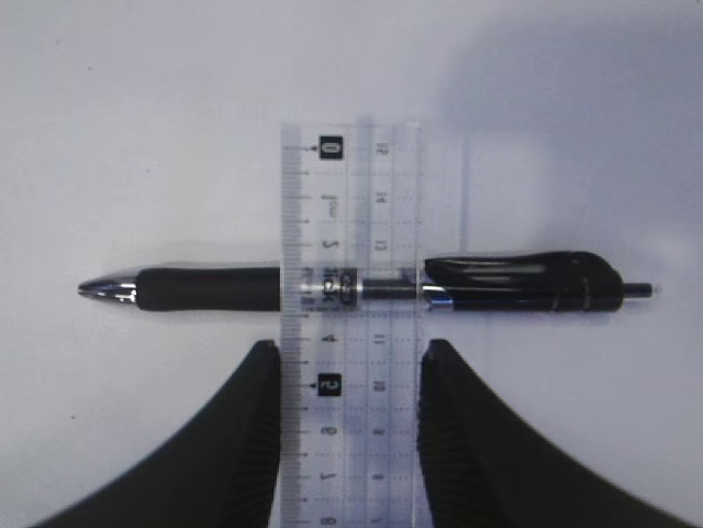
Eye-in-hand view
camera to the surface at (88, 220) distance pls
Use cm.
15.1 cm
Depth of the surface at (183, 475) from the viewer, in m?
0.069 m
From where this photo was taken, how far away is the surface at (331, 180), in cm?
11.5 cm
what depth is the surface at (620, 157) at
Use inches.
5.9 in
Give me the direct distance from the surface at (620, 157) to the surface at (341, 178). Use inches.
3.3 in
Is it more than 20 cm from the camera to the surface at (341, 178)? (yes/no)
no
